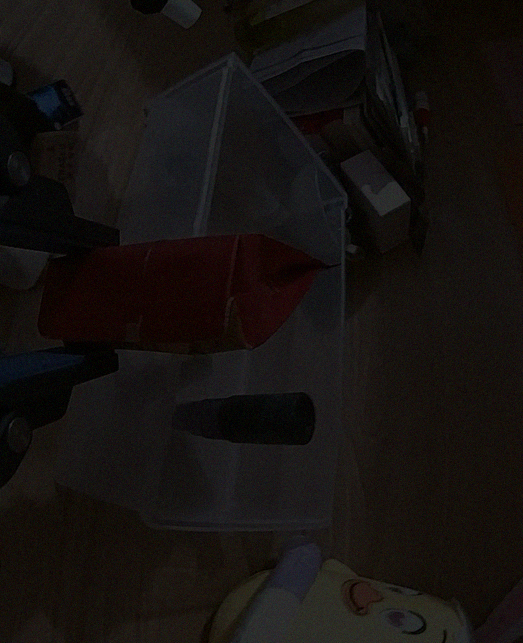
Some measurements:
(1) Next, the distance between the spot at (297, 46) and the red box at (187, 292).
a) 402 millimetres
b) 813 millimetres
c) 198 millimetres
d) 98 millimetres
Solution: a
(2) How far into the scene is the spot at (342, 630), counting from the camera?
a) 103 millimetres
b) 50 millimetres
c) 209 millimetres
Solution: c
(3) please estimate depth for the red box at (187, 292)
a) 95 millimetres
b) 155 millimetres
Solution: a
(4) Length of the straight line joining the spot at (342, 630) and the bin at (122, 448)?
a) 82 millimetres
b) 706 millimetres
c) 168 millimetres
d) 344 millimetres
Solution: c
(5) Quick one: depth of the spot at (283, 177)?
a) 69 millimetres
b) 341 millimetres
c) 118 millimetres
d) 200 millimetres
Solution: b
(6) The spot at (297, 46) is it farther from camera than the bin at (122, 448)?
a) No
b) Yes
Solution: b
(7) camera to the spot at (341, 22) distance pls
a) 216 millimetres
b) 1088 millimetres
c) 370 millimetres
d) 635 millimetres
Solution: c
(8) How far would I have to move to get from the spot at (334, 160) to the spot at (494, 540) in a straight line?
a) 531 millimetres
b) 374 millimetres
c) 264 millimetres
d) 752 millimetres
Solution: b
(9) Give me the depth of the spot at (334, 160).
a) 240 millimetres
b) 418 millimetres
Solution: b
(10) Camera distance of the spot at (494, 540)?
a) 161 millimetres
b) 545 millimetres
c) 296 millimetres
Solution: c
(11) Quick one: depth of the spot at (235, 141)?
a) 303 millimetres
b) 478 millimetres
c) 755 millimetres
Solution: a
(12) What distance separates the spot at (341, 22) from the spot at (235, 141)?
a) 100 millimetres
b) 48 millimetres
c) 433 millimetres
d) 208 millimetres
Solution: d
